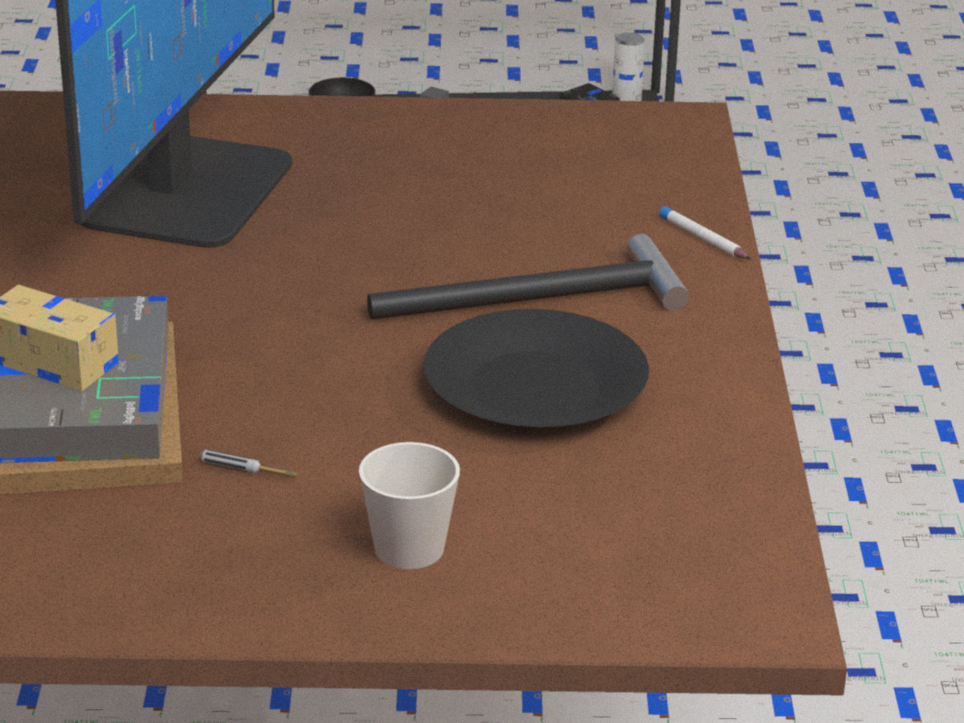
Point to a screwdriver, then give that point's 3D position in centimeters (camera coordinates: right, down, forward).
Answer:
[238, 463], at (-21.0, 8.7, 198.3)

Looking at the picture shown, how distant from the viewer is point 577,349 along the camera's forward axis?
7.079ft

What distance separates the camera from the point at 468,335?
2156 millimetres

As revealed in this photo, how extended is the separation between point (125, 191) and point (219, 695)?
680 millimetres

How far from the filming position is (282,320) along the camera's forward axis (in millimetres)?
2209

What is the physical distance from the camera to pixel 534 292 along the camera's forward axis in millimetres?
2235

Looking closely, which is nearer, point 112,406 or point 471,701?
point 112,406

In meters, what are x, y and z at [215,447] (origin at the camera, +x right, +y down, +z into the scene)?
(-0.233, 0.076, 2.019)

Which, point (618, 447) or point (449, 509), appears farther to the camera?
point (618, 447)

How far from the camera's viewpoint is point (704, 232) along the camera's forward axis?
92.68 inches

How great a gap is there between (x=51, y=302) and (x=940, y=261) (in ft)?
6.70

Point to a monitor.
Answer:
(145,111)

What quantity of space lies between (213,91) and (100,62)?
2085 millimetres

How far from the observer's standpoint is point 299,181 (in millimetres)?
2459

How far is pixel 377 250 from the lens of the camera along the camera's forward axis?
2331 millimetres

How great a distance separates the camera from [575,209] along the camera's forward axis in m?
2.42

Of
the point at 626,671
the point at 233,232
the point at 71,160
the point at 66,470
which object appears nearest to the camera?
the point at 626,671

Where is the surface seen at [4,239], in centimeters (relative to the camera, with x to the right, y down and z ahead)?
(-48.4, -12.3, 233.6)

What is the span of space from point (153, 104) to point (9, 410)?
1.481ft
